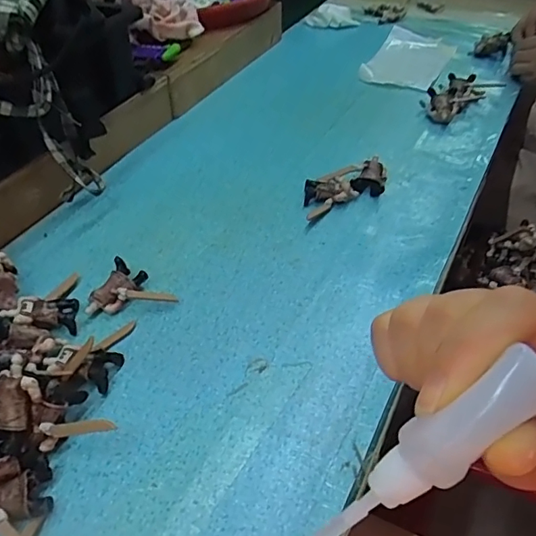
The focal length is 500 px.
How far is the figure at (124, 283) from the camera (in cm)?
46.2
